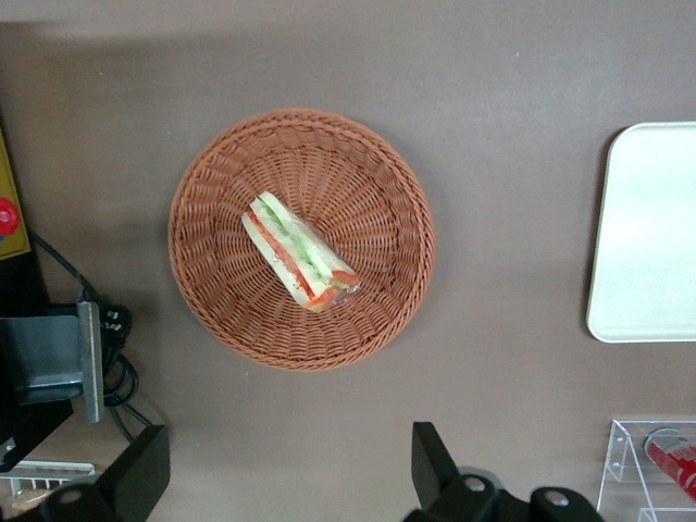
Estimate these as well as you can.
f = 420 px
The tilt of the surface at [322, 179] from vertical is 88 deg.
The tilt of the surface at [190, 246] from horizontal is 66 deg.
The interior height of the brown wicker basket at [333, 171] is 4 cm.
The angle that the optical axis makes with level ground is 77 deg.
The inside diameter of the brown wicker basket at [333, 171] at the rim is 28 cm.
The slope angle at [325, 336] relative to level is 53 deg.
